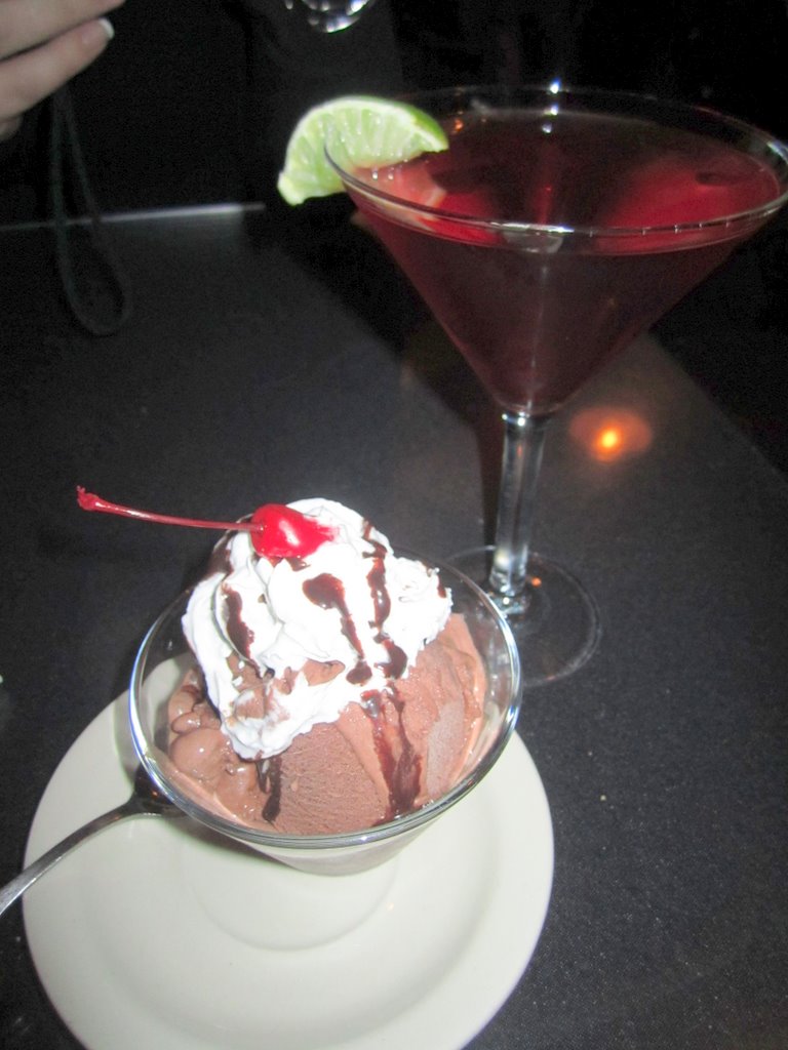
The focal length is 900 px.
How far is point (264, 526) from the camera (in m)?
0.21
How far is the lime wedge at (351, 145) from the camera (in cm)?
27.2
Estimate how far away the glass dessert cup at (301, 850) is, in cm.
22.1
